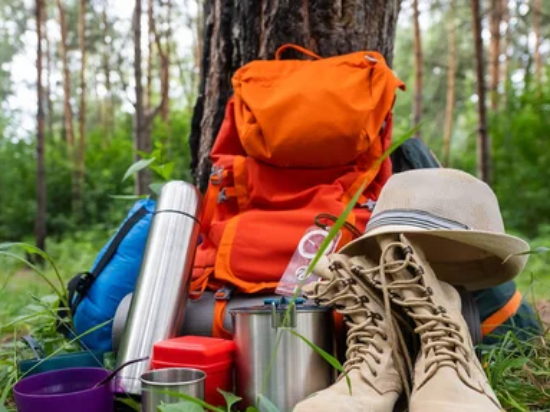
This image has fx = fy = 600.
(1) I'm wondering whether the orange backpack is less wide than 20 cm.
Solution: No.
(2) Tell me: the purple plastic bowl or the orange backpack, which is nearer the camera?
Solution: The purple plastic bowl, I think.
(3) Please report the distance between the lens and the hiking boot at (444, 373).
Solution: That's 66.8 cm.
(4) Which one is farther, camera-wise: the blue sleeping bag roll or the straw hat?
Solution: The blue sleeping bag roll is more distant.
